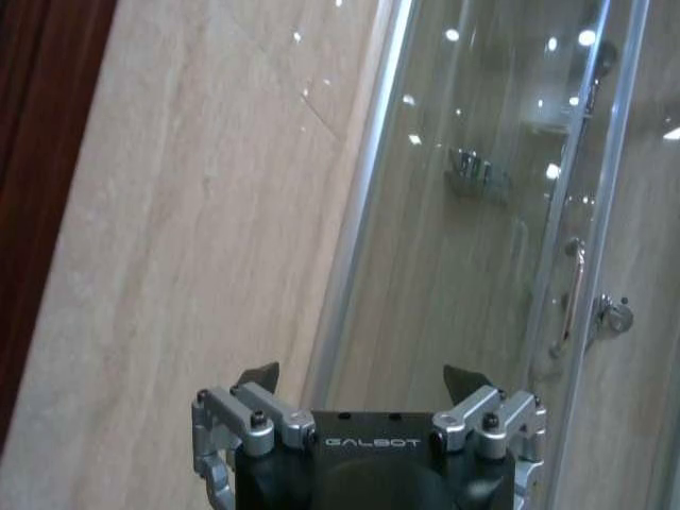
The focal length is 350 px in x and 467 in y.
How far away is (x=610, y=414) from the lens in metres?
1.123

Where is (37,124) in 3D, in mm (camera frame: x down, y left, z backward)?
(-76, 237, -270)

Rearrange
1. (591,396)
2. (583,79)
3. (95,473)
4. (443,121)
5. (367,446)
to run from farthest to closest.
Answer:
(591,396)
(443,121)
(583,79)
(95,473)
(367,446)

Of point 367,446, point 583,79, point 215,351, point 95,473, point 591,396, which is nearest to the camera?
point 367,446

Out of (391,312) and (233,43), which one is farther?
(391,312)

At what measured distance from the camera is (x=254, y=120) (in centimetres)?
47.2

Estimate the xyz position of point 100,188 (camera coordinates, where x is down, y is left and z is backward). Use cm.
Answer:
(-4.8, 22.8, -32.6)

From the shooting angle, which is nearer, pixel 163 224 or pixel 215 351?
pixel 163 224

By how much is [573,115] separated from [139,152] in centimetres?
64.2

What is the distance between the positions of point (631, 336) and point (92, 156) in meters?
1.458

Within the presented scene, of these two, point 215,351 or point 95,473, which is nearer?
point 95,473

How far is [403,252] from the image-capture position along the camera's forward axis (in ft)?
2.230

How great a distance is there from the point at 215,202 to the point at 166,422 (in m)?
0.217

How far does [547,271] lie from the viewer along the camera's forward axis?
56.3 cm

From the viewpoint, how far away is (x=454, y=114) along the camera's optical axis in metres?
0.679

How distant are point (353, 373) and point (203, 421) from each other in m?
0.555

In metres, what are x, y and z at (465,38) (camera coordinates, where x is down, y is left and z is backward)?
(-0.330, -0.247, -0.702)

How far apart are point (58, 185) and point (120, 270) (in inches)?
3.50

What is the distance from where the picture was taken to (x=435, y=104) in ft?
2.309

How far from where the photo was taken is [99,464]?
0.372 m

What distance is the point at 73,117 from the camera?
28.6cm

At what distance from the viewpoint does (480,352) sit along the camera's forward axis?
0.590m

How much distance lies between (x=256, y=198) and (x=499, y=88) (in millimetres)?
474
